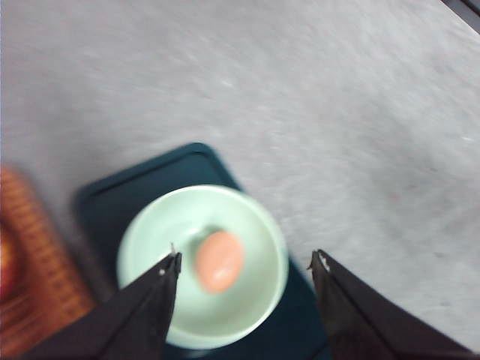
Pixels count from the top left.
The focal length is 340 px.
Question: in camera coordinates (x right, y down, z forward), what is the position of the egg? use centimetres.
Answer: (-3.0, 7.8, 33.2)

